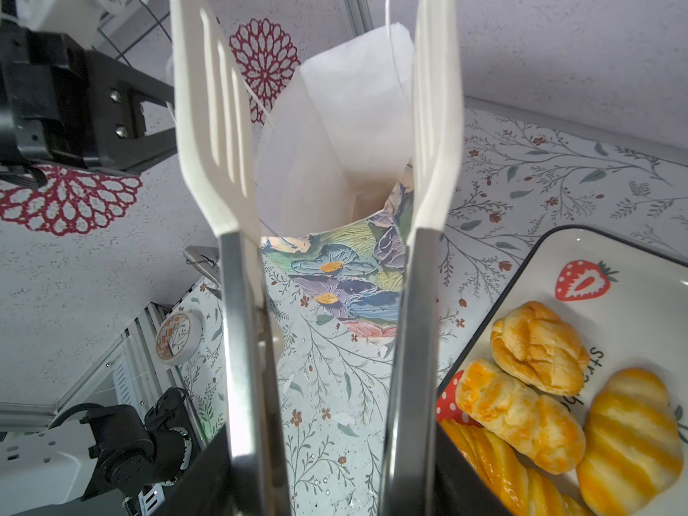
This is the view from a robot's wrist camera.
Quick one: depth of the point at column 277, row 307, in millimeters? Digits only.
506
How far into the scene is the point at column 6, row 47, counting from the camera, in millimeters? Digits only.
147
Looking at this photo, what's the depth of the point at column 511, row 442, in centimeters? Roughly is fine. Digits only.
29
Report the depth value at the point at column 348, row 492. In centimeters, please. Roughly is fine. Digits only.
35
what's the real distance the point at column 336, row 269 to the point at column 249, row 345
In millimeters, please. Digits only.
180
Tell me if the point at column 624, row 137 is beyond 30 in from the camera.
no
